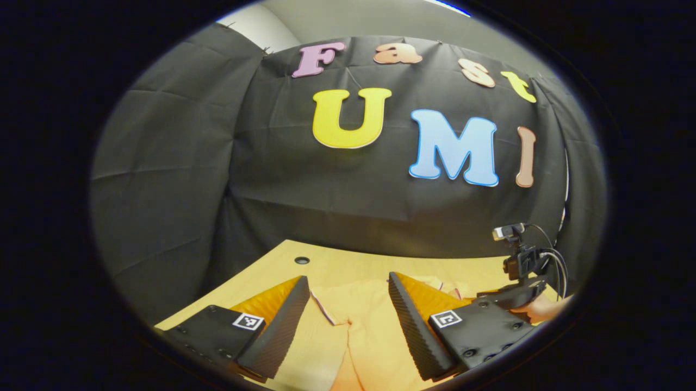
Question: Point (x=418, y=91) is less than 140 centimeters from camera, true? True or false?
Answer: True

Question: Point (x=420, y=175) is less than 40 centimeters from camera, true? True or false?
Answer: False

Question: Point (x=312, y=195) is less than 32 centimeters from camera, true? True or false?
Answer: False

Question: Point (x=297, y=264) is less than 80 centimeters from camera, true? True or false?
Answer: True

Question: Point (x=399, y=139) is less than 130 centimeters from camera, true? True or false?
Answer: True

Question: Point (x=476, y=164) is less than 40 centimeters from camera, true? True or false?
Answer: False

Question: Let me know the depth of point (x=386, y=273).
Answer: About 56.3 centimeters

Question: Point (x=386, y=273) is how far from point (x=297, y=264)?
Answer: About 32.6 centimeters

